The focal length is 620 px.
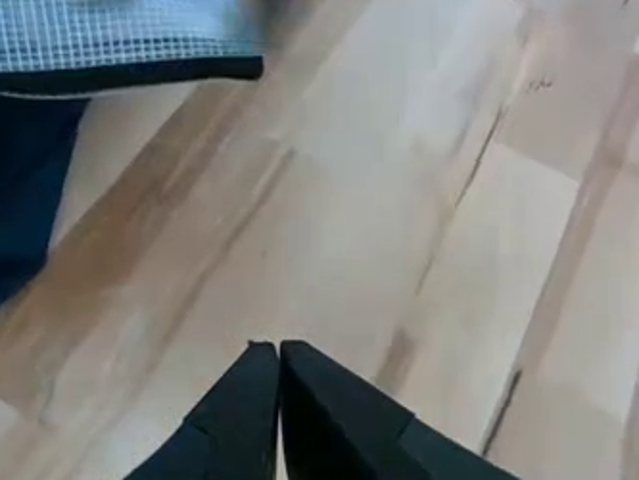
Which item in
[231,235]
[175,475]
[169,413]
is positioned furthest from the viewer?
[231,235]

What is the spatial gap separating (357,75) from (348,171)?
0.061 metres

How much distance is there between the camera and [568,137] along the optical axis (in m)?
0.320

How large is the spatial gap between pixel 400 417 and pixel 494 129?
259 millimetres

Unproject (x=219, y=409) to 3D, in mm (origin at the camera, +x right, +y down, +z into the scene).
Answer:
(-12, 21, 74)

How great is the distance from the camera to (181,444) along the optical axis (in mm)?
65

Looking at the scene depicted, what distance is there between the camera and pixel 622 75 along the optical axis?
1.149 ft

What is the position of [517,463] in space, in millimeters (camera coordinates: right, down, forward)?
(69, 80, 229)

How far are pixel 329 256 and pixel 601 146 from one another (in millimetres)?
152

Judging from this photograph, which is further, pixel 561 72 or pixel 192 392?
pixel 561 72

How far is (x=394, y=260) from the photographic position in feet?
0.868

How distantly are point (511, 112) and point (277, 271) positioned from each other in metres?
0.150

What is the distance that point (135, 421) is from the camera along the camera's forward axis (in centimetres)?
20.9

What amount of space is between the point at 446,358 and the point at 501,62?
0.172 meters

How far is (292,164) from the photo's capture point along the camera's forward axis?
28.2 cm

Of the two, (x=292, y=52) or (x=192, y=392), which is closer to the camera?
(x=192, y=392)

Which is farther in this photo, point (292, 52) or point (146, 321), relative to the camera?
point (292, 52)

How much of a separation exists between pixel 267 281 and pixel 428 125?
117 mm

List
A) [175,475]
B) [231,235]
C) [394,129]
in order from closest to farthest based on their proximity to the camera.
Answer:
[175,475], [231,235], [394,129]

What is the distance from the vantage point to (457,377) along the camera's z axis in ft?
0.795

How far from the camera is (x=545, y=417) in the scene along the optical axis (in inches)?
9.46

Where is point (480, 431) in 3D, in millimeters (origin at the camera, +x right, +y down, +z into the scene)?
(57, 70, 233)

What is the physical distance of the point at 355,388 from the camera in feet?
0.276
